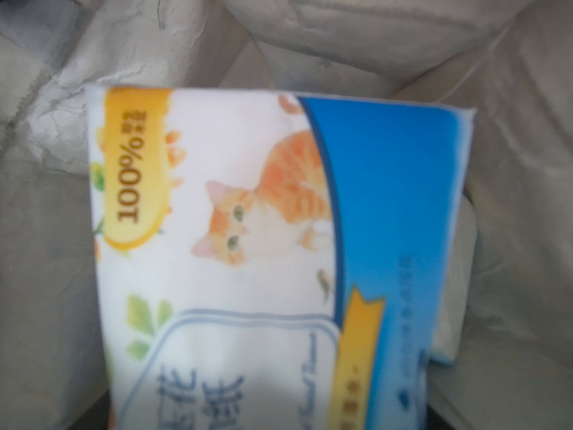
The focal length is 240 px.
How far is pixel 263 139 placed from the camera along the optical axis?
55mm

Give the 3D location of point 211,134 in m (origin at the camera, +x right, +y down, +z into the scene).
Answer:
(-0.017, -0.017, 0.053)

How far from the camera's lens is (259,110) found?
55 millimetres

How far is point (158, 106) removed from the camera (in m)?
0.051

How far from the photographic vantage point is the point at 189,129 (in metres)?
0.052

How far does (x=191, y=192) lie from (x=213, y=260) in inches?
0.59

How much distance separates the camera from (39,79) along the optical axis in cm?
9.7

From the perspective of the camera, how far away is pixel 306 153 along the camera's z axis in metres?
0.056

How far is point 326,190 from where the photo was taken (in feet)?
0.186

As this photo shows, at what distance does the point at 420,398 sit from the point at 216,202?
2.61 inches

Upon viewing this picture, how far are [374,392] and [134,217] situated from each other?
0.216 ft

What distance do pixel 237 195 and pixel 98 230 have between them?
0.104 ft

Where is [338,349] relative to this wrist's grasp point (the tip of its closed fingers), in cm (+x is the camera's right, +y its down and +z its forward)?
(2.2, -1.9, -4.0)

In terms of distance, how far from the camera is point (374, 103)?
0.062m

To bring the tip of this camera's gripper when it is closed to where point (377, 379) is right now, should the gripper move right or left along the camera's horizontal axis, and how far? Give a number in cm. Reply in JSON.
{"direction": "right", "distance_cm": 3.1}

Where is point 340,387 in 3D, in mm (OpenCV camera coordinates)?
(12, 36, 57)

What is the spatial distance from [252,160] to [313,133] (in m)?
0.015

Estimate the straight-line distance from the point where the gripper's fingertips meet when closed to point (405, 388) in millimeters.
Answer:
52

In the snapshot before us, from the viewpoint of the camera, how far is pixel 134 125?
1.97 inches

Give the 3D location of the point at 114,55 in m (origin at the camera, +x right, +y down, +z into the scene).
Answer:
(-0.083, -0.072, 0.105)

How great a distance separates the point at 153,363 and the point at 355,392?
0.045 meters
